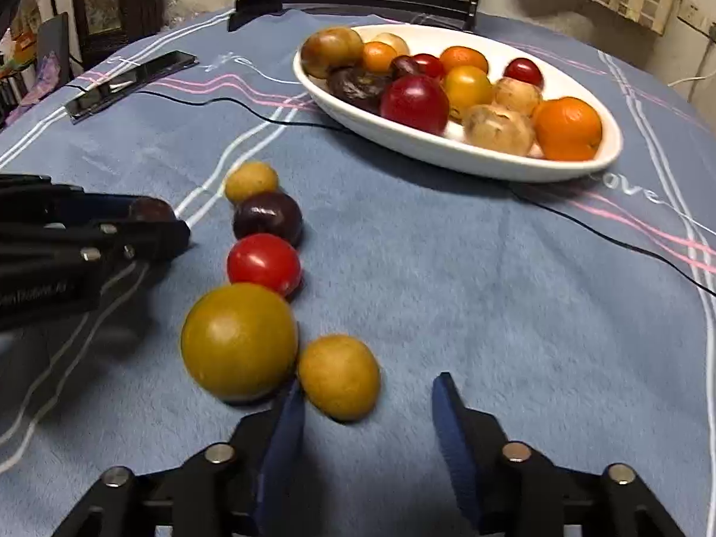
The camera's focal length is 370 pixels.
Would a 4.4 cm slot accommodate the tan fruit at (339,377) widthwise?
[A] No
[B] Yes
[B] Yes
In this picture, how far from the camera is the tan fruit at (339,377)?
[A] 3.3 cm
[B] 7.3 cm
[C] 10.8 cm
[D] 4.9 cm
[C] 10.8 cm
